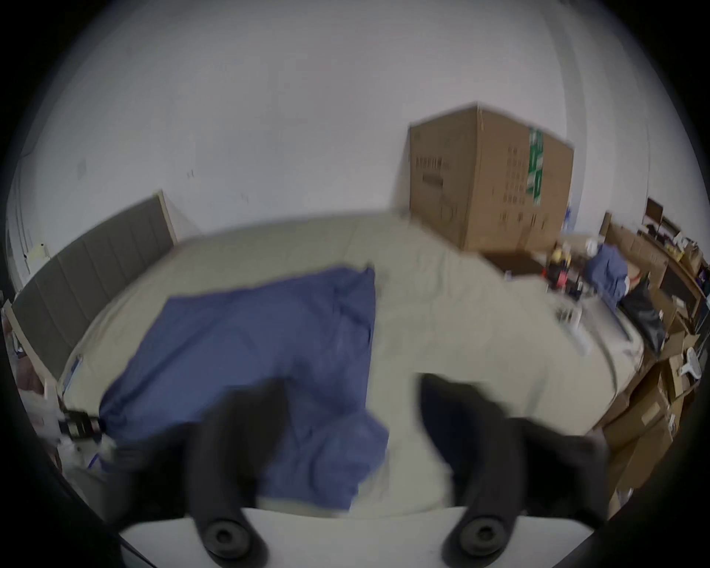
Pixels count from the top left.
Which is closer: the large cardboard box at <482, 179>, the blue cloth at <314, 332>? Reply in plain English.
That's the blue cloth.
